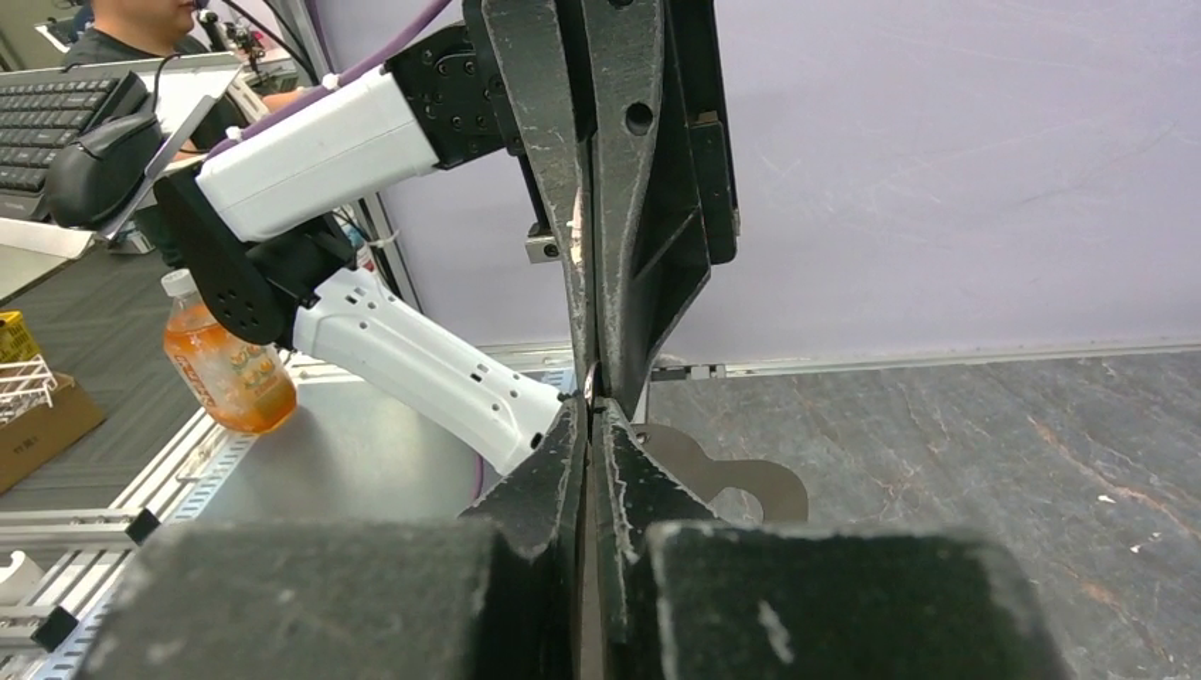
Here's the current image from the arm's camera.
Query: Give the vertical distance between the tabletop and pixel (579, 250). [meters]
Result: 0.373 m.
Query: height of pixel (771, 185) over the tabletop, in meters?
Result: 0.187 m.
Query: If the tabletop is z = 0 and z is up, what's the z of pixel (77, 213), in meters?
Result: 0.334 m.
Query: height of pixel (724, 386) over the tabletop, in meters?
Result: 0.000 m.
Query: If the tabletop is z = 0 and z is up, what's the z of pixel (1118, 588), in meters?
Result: 0.000 m.
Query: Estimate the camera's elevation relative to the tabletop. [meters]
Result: 0.447 m.
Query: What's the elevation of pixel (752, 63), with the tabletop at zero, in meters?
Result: 0.310 m.
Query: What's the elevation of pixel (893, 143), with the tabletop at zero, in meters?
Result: 0.219 m.
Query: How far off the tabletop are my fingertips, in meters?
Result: 0.348 m.
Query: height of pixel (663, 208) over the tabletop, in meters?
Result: 0.367 m.
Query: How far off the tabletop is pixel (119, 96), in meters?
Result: 0.387 m.
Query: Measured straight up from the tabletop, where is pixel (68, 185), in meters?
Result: 0.350 m.
